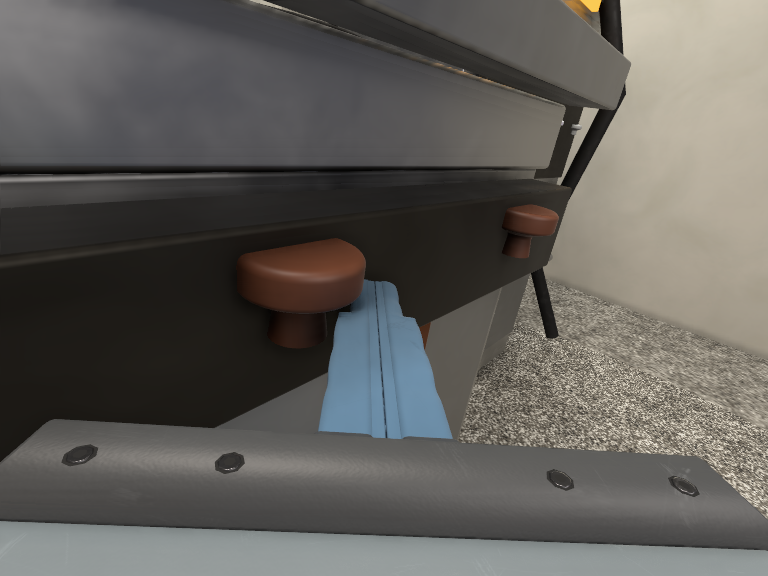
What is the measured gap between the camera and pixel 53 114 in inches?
5.06

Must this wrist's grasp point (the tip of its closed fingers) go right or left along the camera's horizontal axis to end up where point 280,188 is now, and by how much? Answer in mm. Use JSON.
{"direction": "left", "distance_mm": 50}

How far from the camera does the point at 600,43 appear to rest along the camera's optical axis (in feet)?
1.035

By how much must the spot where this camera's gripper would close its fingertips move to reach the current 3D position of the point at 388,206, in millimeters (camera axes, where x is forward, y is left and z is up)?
(4, -8, 51)

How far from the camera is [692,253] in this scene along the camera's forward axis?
1968 mm

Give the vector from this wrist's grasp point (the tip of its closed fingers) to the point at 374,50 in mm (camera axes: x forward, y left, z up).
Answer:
(7, -1, 137)

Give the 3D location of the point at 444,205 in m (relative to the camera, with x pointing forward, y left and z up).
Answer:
(0.243, -0.037, 0.051)

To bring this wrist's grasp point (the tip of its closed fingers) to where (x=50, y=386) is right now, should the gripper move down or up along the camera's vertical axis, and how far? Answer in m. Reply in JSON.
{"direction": "down", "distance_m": 0.022}

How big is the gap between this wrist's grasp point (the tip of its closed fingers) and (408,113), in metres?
0.130

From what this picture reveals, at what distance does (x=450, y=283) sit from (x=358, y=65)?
15.2cm

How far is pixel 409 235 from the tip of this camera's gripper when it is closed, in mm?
46

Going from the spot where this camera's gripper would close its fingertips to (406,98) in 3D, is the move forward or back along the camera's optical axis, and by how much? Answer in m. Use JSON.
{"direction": "forward", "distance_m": 0.039}

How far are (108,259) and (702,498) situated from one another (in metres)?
0.153

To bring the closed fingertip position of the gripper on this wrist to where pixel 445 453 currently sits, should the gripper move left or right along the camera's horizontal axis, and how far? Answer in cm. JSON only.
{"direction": "right", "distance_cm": 1.8}

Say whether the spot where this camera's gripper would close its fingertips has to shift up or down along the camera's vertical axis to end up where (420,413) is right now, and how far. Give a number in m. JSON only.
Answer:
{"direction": "down", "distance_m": 0.025}

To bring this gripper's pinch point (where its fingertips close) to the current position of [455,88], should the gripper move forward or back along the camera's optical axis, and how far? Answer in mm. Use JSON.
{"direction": "forward", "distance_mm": 72}

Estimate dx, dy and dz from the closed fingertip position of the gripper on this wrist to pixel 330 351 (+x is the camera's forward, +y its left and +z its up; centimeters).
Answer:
(0.3, 2.3, -2.7)

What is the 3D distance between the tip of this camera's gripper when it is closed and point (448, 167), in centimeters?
15.6

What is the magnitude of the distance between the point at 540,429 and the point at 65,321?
130.6cm

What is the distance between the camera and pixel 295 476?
6.6 cm
